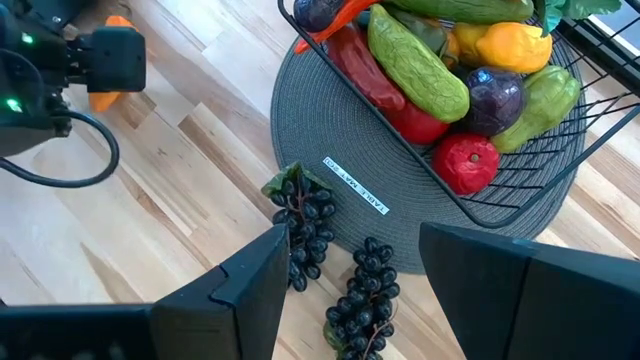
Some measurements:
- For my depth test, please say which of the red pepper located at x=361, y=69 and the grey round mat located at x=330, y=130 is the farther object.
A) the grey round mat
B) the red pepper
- A)
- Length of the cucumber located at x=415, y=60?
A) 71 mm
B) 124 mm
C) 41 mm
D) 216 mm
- B)
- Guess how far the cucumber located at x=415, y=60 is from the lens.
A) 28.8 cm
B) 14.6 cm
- A)
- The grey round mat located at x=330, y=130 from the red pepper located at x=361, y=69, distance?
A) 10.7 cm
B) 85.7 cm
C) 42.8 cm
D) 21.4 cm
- A)
